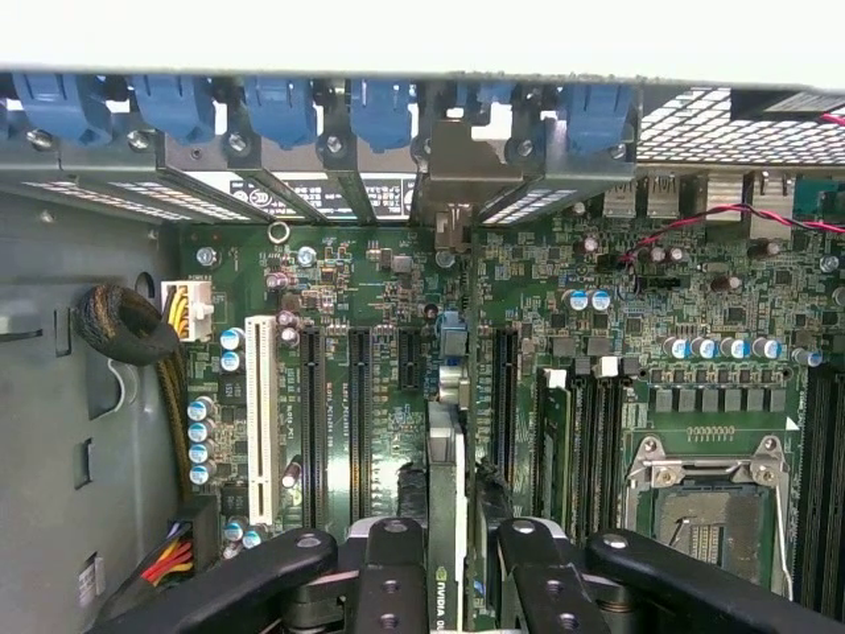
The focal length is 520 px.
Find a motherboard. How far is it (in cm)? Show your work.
Location: (623, 377)
Endpoints: (191, 438), (807, 390)
Size in the image = √((807 − 191)² + (438 − 390)²) = 618 px
Actual size ≈ 27.1 cm
Depth = focal length × actual size ÷ size in the image = 520 × 27.1 ÷ 618 = 22.8 cm
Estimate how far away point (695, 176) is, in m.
0.20
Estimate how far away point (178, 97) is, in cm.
9.5
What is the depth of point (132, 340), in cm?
16.1
